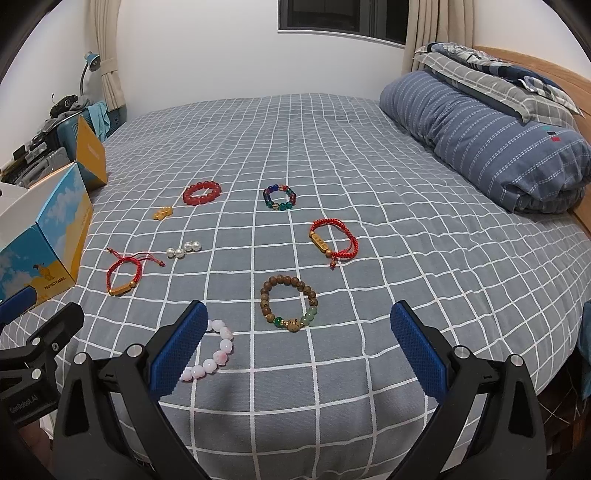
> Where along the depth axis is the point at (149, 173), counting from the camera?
45.7 cm.
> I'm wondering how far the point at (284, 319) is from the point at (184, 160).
50.5 cm.
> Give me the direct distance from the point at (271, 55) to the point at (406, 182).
100.4 cm.
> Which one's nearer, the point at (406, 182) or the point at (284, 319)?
The point at (284, 319).
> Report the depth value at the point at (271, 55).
86.8 cm.
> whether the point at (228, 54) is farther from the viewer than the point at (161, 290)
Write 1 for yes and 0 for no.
1
